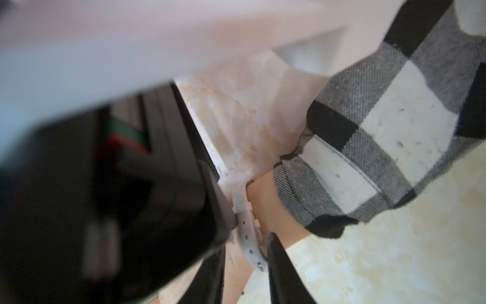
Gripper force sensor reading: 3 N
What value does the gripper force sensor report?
3 N

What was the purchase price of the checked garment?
The photo cannot show that.

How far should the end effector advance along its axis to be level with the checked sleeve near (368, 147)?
~0.012 m.

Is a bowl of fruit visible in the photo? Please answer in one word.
No

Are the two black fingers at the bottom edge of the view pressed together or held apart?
Held apart.

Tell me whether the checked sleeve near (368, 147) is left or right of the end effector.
Right.

